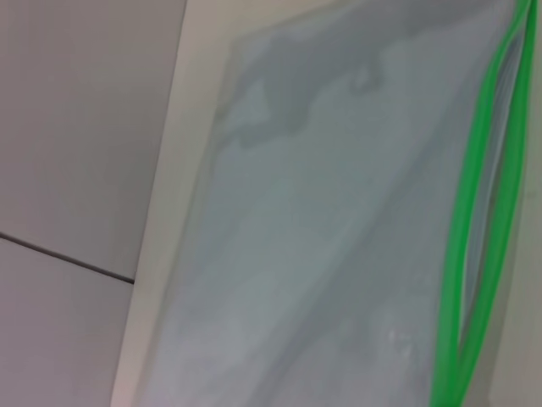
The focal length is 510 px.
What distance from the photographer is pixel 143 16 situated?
17.85 inches

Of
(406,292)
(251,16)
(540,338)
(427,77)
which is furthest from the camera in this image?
(251,16)

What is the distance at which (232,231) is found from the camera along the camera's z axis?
1.135 ft

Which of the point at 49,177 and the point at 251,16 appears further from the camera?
the point at 251,16

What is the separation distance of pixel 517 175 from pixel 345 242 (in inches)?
3.56

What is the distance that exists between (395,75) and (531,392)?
7.19 inches

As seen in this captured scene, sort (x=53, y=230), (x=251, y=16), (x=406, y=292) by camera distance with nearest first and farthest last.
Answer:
(x=406, y=292), (x=53, y=230), (x=251, y=16)

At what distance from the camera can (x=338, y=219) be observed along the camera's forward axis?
0.291 m

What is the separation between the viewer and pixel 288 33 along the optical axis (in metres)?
0.388

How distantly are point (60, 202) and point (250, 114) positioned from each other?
14.9 centimetres

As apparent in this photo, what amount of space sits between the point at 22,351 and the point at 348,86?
0.871 feet

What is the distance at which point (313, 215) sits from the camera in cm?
30.4

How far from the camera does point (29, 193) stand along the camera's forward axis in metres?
0.348

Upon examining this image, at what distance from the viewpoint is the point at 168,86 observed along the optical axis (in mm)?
466

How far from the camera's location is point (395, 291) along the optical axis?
251 millimetres

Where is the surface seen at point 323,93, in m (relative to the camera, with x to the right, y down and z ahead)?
(0.038, -0.074, 0.339)

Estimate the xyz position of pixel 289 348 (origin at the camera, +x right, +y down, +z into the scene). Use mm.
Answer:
(13, 77, 279)

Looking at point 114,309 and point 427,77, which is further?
point 114,309

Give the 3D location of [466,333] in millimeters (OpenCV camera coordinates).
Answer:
(86, 55, 223)

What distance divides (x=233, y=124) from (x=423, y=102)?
0.154 metres

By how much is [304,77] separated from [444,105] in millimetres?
113

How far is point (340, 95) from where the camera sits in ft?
1.072

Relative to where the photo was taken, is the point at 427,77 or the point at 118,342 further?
the point at 118,342
